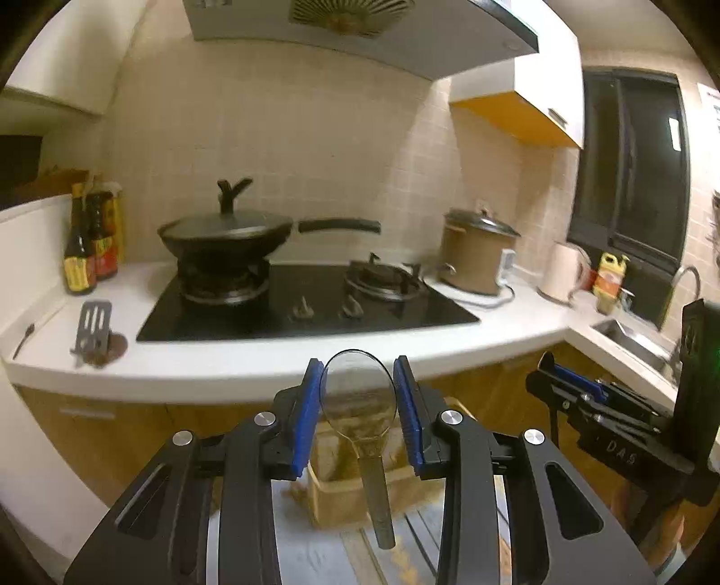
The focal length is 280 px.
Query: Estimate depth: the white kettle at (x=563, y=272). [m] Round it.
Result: I'd estimate 0.86 m.
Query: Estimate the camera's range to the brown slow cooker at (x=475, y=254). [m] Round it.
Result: Somewhere near 0.78 m.
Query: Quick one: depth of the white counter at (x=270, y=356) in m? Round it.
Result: Roughly 0.39 m from the viewpoint.
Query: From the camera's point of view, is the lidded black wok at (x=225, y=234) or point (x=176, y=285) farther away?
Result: Point (x=176, y=285) lies farther out.
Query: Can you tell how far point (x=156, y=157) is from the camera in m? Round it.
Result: 0.59 m.
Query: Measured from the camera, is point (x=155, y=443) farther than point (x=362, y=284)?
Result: No
